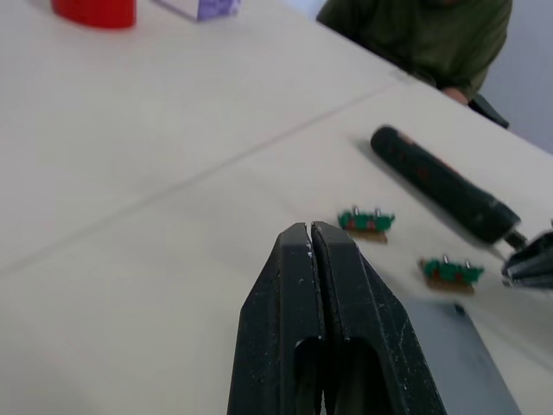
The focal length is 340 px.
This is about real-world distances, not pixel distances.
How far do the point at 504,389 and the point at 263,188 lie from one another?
0.725 feet

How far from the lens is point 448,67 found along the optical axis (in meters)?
0.902

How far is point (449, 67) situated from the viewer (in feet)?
2.965

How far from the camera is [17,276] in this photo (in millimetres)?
184

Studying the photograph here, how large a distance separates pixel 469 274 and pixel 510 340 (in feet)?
0.176

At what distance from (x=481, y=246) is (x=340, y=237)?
1.029 feet

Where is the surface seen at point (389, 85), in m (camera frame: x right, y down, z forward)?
(0.196, -0.210, 0.585)

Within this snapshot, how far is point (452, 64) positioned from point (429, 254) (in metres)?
0.809

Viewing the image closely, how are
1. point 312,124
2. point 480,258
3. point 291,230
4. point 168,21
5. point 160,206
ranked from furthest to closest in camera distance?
point 168,21 > point 312,124 > point 480,258 > point 160,206 > point 291,230

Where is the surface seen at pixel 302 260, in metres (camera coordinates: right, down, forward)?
(0.006, 0.011, 0.071)

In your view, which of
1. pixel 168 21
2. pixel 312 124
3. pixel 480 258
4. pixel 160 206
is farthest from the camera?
pixel 168 21

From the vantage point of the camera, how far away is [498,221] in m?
0.309

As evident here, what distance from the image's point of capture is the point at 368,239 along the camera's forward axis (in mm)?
287

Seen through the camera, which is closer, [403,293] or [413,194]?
[403,293]

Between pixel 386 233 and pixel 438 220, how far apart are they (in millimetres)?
76

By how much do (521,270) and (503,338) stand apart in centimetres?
10.3

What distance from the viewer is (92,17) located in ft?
1.316

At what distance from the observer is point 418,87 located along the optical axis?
630mm

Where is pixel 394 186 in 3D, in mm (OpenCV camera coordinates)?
(125, -21, 358)

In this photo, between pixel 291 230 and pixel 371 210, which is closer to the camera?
pixel 291 230

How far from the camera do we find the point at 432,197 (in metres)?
0.355

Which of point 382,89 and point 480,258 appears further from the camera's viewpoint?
point 382,89

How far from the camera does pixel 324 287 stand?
0.069 m
